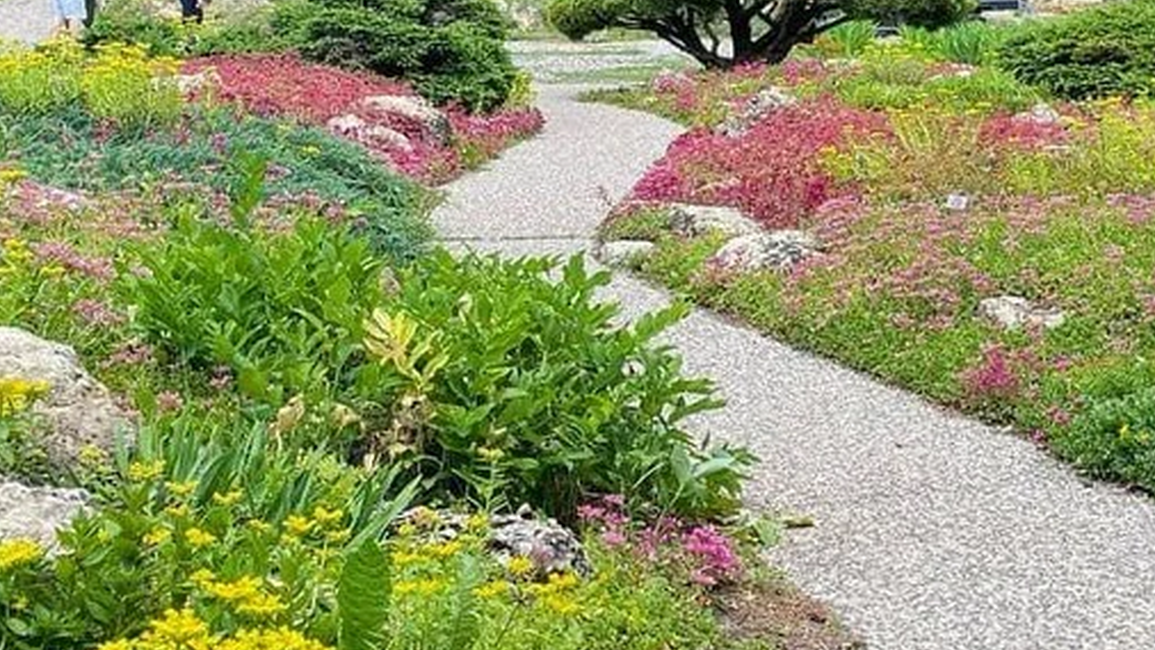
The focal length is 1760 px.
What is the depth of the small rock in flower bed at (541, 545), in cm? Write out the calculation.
Opposite edges: (491, 518), (581, 567)
Real size ≈ 27.8 cm
Size in the image = √((581 - 491)² + (567 - 518)²) = 102 px
Depth = focal length · real size / size in the image = 1760 · 27.8 / 102 = 479.7 cm
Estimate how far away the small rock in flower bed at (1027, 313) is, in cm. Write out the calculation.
Opposite edges: (977, 310), (1065, 314)
Real size ≈ 39.6 cm
Size in the image = √((1065 - 977)² + (314 - 310)²) = 88 px
Depth = focal length · real size / size in the image = 1760 · 39.6 / 88 = 792.0 cm
